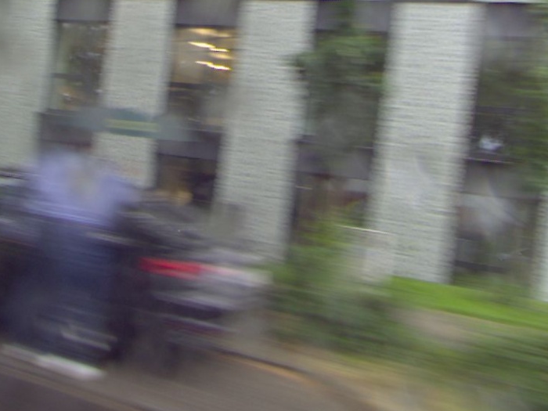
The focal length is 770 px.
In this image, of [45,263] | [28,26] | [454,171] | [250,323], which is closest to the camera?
[45,263]

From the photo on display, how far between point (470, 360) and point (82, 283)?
3432 millimetres

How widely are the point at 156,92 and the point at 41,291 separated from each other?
53.0ft

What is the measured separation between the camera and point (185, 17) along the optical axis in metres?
21.1

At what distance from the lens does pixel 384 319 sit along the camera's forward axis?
298 inches

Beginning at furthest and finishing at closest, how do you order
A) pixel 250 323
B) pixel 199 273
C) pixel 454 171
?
pixel 454 171
pixel 250 323
pixel 199 273

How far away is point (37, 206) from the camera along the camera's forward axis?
553cm

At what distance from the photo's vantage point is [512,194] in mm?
18215

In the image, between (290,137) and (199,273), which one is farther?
(290,137)

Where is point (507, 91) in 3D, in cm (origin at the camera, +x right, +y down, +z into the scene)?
(662, -318, 2329)

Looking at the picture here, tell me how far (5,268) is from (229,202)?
1481 cm

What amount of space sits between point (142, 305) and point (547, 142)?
1049cm

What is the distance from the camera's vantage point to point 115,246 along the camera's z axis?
5664 mm

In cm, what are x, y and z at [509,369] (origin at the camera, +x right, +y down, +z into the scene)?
(190, 130, 671)

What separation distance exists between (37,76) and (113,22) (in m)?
2.95

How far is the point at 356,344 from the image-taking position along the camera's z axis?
7.34 m

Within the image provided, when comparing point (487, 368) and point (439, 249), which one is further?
point (439, 249)

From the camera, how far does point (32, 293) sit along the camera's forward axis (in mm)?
5577

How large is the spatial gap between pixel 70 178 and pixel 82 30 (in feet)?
66.6

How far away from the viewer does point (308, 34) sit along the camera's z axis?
65.6 feet

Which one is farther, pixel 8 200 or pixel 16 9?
pixel 16 9

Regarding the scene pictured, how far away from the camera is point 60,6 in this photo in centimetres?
2256

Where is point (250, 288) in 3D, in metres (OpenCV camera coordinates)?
(-0.22, 0.66, 6.44)
